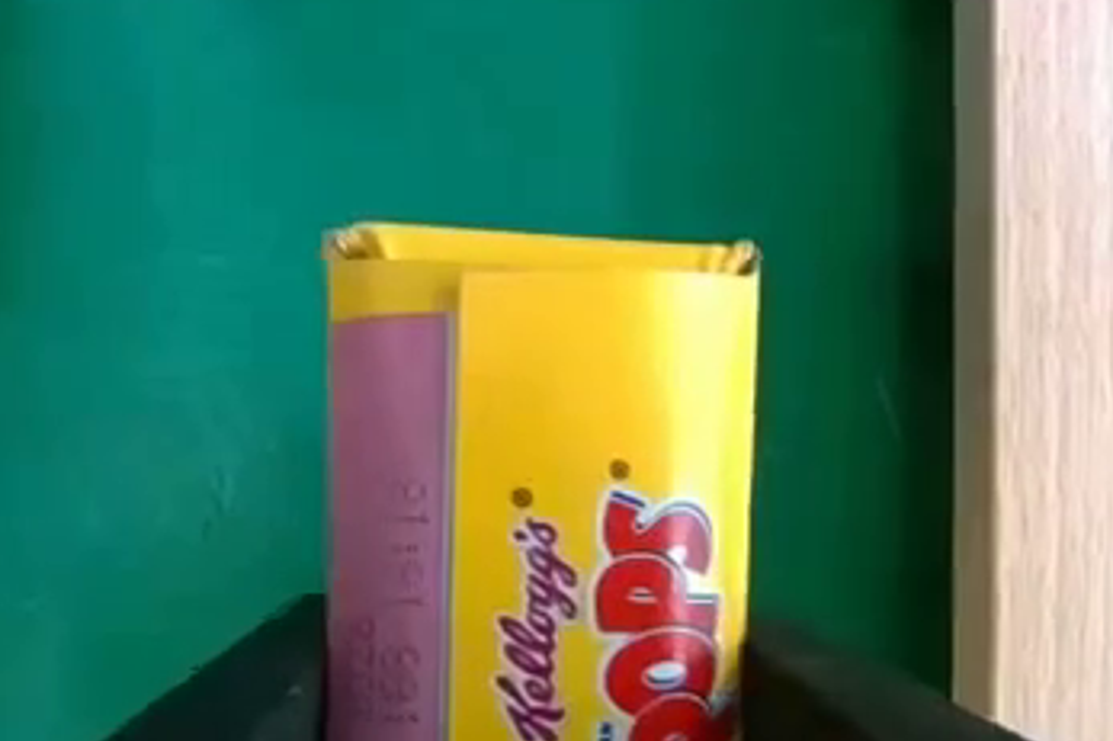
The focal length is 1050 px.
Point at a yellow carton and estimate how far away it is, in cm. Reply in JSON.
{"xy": [543, 354], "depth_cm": 8.5}
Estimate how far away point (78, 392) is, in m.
0.207
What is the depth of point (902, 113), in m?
0.227
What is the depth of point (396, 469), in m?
0.087
